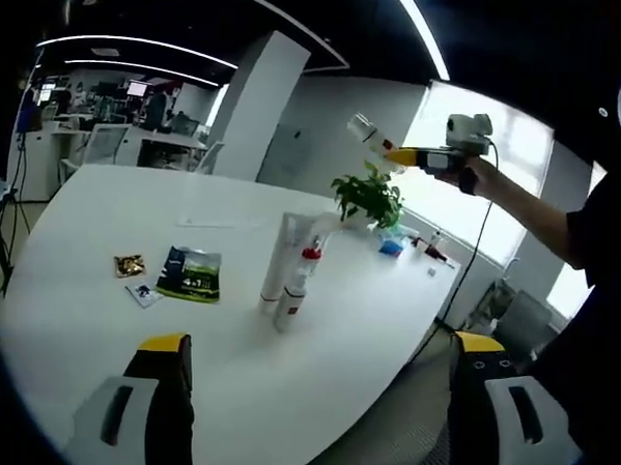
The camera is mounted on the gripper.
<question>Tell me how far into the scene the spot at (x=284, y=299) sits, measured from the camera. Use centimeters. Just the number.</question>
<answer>31.7</answer>
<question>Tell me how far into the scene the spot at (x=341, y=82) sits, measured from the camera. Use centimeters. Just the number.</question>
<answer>300.3</answer>
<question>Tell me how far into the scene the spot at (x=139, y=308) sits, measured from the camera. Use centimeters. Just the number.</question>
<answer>24.5</answer>
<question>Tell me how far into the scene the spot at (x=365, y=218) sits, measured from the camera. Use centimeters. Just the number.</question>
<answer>109.8</answer>
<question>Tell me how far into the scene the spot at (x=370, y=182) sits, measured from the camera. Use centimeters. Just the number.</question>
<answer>106.8</answer>
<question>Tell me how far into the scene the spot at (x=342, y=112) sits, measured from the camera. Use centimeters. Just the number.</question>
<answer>298.8</answer>
